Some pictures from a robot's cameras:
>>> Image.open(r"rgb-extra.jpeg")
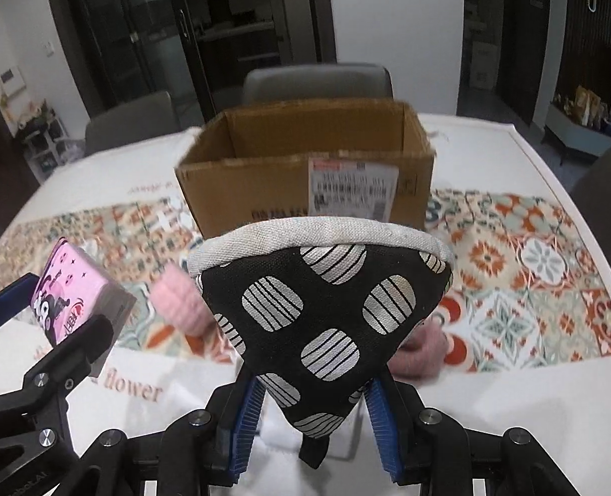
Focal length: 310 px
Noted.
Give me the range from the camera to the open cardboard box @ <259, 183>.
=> around 26.8 cm
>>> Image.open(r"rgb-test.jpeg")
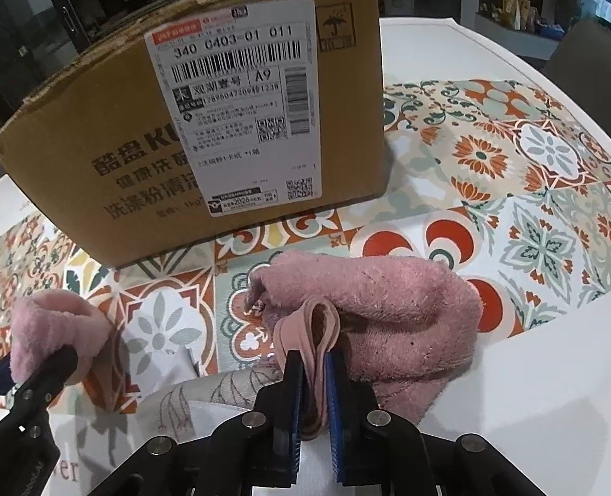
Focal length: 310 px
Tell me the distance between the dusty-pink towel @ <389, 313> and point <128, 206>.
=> around 16.4 cm
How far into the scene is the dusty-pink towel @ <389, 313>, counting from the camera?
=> around 13.2 cm
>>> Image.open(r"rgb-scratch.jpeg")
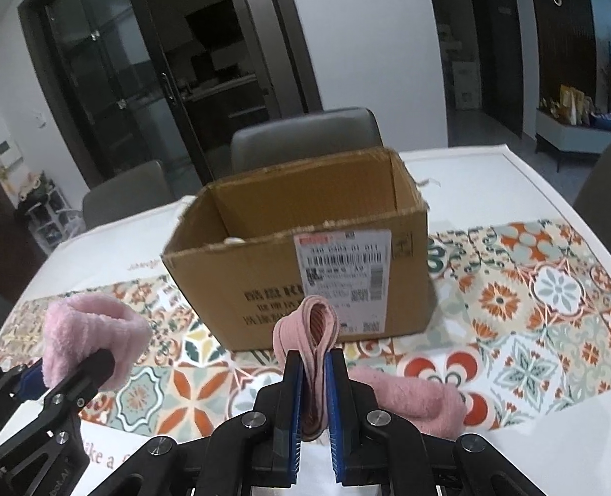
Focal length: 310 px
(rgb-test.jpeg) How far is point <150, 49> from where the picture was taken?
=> around 10.2 cm
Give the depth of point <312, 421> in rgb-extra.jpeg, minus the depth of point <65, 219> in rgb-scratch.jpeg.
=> -151.5 cm
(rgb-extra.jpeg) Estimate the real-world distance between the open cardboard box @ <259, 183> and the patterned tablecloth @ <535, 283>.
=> around 33.7 cm
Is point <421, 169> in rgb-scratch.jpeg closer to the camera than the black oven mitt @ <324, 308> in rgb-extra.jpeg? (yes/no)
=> no
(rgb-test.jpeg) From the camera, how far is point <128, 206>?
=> around 17.2 cm
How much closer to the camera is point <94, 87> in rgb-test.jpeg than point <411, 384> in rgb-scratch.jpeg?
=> 12.0 cm
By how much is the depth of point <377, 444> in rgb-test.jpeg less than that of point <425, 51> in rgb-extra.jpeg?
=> 107.3 cm
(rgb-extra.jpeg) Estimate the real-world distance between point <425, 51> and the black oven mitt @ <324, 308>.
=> around 150.0 cm
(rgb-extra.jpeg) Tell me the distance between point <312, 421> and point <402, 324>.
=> around 4.8 cm
